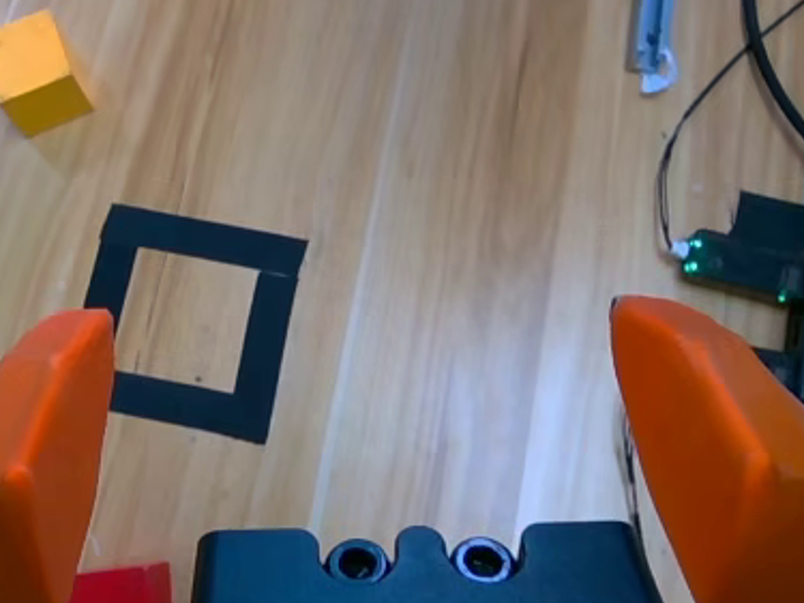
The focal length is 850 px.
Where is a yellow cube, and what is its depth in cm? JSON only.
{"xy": [35, 71], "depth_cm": 40.7}
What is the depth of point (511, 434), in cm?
38.9
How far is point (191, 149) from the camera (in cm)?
43.4
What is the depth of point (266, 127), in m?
0.43
